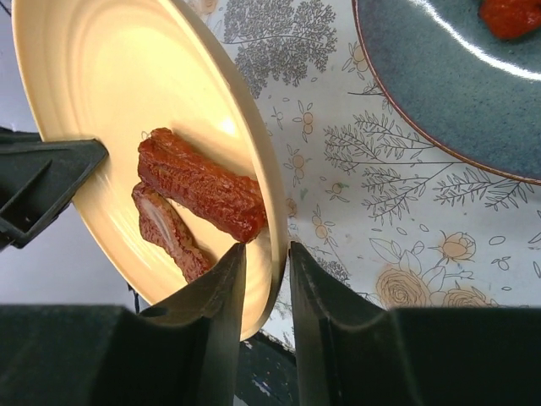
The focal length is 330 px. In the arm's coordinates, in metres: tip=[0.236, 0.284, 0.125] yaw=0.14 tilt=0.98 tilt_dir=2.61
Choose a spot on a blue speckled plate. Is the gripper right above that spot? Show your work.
Blue speckled plate: pixel (462, 85)
Going straight down, the gripper lands at: (267, 249)
Gap right in the picture ≈ 0.035 m
Gap up in the picture ≈ 0.070 m
Picture right, in the arm's axes = (cos(yaw), sin(yaw)) = (cos(0.14), sin(0.14)) = (0.990, 0.140)
Picture up, in the arm's axes = (-sin(yaw), cos(yaw)) = (-0.140, 0.990)
Move = gap right · picture right + gap up · picture up = 0.035 · (0.990, 0.140) + 0.070 · (-0.140, 0.990) = (0.025, 0.074) m
Target = tip + move = (0.236, 0.284) + (0.025, 0.074) = (0.261, 0.358) m
Distance to move = √(0.025² + 0.074²) = 0.078 m
Lined up (within 0.02 m)? 0.078 ≥ 0.02, so no
